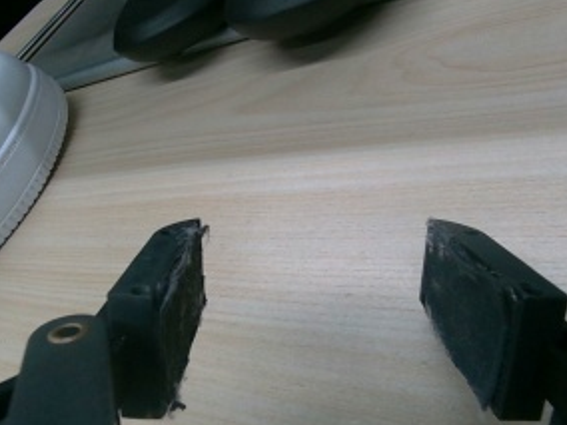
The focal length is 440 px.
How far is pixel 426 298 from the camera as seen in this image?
113mm

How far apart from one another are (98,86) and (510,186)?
28.7 cm

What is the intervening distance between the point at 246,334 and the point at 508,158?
0.312 feet

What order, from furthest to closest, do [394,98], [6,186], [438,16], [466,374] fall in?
[6,186] > [438,16] > [394,98] > [466,374]

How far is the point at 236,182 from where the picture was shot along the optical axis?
7.06 inches

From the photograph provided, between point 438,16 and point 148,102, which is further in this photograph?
point 148,102

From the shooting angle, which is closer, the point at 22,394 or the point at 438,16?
the point at 22,394

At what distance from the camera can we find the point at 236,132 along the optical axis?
7.94 inches

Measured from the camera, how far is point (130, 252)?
0.18 meters

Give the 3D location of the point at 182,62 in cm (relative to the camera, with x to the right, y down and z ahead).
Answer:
(-6.4, -9.5, 27.5)

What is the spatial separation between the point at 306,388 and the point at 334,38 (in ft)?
0.55

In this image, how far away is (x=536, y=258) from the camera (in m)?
0.11

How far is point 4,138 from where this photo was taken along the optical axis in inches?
9.44

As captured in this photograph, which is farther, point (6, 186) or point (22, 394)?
point (6, 186)

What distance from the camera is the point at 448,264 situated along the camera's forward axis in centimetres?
8.4

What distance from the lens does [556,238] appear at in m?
0.11

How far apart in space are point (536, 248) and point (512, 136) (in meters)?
0.04

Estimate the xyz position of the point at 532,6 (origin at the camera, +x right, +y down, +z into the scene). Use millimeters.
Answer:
(95, -79, 168)

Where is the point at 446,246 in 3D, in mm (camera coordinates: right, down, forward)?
(31, 7, 84)

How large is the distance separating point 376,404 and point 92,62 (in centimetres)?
32.0

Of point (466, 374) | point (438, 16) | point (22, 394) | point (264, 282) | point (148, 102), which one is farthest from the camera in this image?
point (148, 102)

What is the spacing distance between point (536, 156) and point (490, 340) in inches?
3.12

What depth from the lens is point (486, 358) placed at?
72 mm
